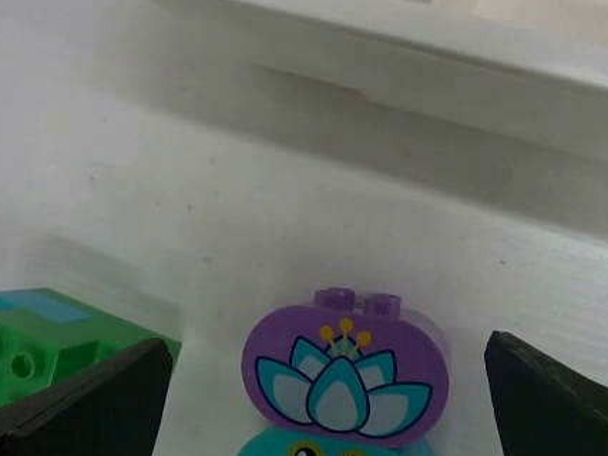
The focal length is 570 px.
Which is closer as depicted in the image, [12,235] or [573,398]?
[573,398]

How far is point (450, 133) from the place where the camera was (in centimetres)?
18.8

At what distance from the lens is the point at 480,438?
18.1 centimetres

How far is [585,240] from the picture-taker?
0.17 meters

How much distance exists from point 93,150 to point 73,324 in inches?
2.72

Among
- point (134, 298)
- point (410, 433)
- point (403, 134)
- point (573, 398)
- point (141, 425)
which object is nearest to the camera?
point (573, 398)

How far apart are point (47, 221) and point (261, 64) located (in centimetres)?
10.5

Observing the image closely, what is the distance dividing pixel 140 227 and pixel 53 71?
0.07m

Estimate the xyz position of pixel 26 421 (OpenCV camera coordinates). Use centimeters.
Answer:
(-4.5, 3.1, 9.2)

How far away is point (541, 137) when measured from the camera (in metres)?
0.16

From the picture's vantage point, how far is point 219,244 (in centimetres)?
21.0

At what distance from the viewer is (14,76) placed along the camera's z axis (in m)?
0.24

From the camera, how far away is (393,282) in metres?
0.19

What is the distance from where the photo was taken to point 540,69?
93 mm

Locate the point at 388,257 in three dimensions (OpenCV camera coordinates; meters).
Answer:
(0.029, 0.010, 0.192)

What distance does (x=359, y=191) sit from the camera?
19.6 cm

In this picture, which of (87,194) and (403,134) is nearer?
(403,134)

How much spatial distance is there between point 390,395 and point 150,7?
0.544ft

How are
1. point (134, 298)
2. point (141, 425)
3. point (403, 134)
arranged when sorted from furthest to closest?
point (134, 298)
point (403, 134)
point (141, 425)

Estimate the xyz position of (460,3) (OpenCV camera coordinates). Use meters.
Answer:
(0.050, -0.072, 0.183)

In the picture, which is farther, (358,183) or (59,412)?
(358,183)

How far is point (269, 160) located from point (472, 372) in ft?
0.34

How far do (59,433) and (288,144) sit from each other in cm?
13.1
